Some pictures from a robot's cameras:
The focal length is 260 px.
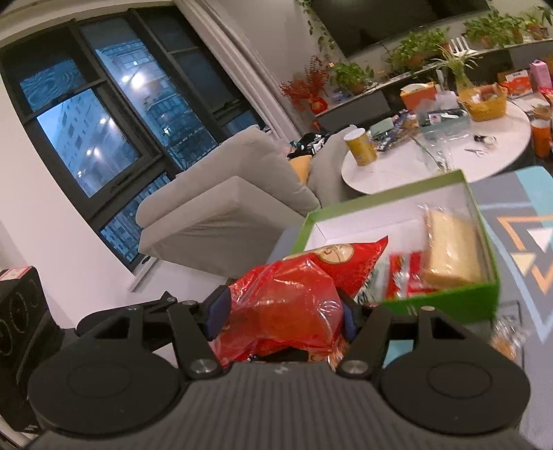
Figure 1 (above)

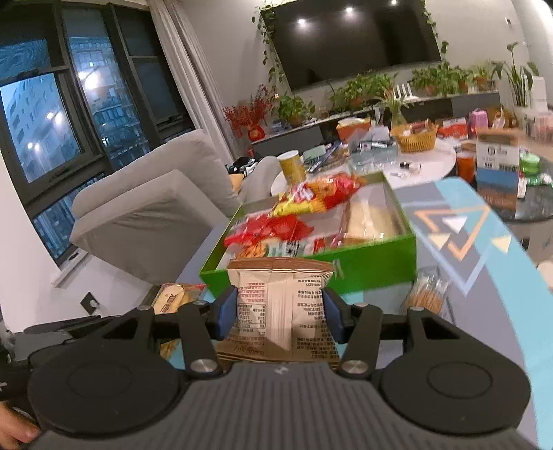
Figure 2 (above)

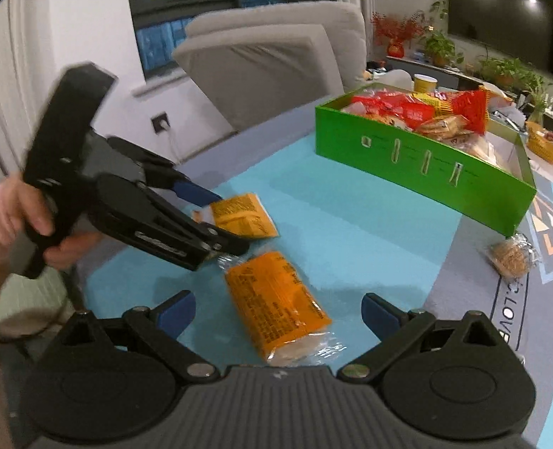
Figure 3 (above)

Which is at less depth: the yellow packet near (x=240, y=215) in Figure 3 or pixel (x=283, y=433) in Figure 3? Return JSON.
{"result": "pixel (x=283, y=433) in Figure 3"}
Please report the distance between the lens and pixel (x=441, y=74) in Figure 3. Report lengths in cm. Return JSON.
{"result_cm": 160.4}
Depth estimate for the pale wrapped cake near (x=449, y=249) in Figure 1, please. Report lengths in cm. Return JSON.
{"result_cm": 23.4}
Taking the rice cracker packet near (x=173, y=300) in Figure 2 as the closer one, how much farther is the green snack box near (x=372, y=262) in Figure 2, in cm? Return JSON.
{"result_cm": 7.3}
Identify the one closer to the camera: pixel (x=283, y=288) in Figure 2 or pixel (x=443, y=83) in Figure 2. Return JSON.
{"result": "pixel (x=283, y=288) in Figure 2"}
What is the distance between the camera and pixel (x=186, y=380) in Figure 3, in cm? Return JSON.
{"result_cm": 5.1}
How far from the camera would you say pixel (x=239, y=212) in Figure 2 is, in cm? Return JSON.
{"result_cm": 48.1}
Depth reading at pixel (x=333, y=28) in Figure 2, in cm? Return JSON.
{"result_cm": 180.7}
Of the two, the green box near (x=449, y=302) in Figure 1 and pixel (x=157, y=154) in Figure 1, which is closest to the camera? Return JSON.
{"result": "green box near (x=449, y=302) in Figure 1"}
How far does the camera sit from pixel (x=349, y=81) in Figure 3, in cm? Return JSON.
{"result_cm": 61.3}
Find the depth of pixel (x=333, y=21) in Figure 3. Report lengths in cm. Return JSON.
{"result_cm": 47.2}
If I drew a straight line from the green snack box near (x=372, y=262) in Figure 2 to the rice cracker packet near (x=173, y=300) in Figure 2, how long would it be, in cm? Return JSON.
{"result_cm": 20.6}
